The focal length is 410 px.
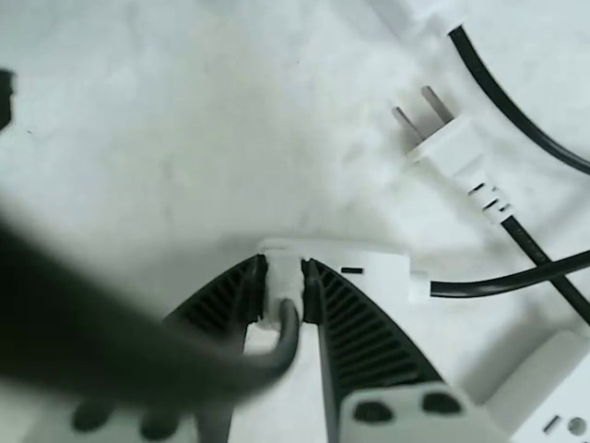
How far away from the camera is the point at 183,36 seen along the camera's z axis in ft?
0.502

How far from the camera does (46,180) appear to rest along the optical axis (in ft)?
0.491

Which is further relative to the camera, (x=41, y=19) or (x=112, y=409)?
(x=41, y=19)

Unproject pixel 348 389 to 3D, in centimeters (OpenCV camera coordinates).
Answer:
(0.9, 3.4, 8.5)

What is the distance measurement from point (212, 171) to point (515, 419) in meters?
0.129

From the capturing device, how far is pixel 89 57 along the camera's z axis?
0.499 feet

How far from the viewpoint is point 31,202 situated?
14.9cm

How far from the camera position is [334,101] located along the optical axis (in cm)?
15.2

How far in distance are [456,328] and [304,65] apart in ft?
0.359

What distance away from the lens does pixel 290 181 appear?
0.493 feet

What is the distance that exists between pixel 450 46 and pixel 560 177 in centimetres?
6.2

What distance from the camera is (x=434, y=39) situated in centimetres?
15.4

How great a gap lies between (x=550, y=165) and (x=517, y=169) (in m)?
0.012

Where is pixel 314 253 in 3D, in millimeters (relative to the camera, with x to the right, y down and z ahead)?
(3, 10, 138)

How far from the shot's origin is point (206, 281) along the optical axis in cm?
14.8

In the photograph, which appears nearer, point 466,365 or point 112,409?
point 112,409

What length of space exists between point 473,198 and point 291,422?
10.0 centimetres

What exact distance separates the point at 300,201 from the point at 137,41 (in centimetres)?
8.3

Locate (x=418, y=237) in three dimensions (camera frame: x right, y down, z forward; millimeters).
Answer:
(41, 6, 150)

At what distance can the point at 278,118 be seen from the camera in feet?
0.497
